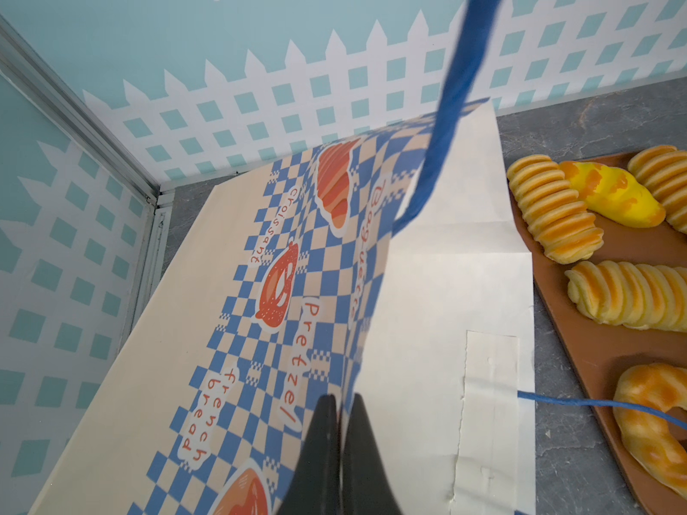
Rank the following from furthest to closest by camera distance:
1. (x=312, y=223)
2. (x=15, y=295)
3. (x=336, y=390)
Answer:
(x=15, y=295) → (x=312, y=223) → (x=336, y=390)

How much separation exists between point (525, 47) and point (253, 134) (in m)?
0.46

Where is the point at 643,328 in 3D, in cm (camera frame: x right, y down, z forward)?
(32.3, 7.1, 31.6)

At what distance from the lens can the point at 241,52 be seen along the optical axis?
15.20 inches

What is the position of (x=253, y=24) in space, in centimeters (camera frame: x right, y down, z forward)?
(-11.6, -28.3, 36.2)

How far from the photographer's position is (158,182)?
540mm

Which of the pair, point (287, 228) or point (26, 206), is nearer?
point (287, 228)

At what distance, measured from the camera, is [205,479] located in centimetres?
16.3

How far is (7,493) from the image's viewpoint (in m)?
0.28

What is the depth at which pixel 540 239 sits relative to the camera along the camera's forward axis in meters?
0.37

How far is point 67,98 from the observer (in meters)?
0.38

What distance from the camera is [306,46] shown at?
0.39 m

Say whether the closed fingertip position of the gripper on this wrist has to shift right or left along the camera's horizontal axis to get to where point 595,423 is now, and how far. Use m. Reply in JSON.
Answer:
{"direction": "right", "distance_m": 0.255}

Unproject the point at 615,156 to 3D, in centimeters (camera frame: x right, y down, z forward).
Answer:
(39.3, -13.8, 41.7)

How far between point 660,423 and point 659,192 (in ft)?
0.88

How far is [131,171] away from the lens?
48.7 cm

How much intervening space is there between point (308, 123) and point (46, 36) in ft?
1.12

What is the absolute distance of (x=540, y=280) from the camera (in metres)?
0.36

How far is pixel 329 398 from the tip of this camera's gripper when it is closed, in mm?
9

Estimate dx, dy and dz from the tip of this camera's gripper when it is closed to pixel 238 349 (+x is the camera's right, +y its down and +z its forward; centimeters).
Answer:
(-6.7, 0.8, 9.5)

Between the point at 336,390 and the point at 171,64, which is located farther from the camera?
the point at 171,64

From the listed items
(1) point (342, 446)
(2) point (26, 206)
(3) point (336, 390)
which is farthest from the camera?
(2) point (26, 206)

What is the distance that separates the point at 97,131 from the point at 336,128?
1.228 feet

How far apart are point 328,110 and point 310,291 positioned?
0.40m

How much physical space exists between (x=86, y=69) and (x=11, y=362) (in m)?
0.35

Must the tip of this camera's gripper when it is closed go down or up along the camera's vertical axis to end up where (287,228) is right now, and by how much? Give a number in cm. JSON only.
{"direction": "up", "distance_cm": 6.8}

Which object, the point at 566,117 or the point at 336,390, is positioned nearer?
the point at 336,390
